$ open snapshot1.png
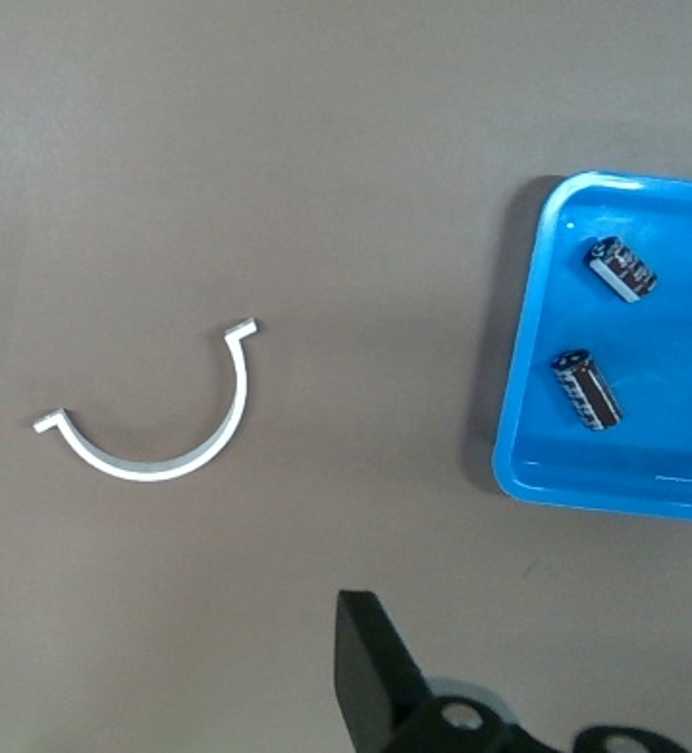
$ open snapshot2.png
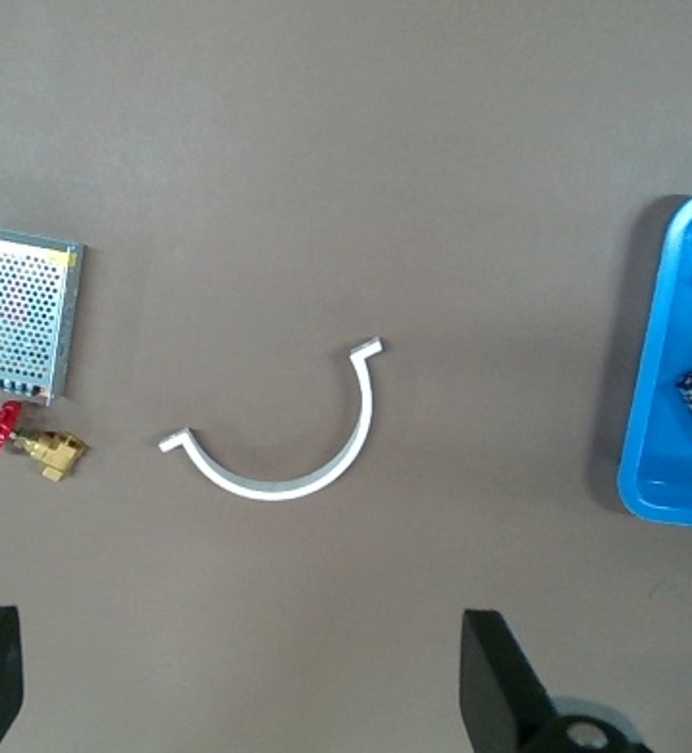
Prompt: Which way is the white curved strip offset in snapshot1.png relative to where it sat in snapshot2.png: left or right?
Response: Left

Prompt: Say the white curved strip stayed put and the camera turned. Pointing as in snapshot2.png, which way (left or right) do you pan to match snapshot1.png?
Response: Right

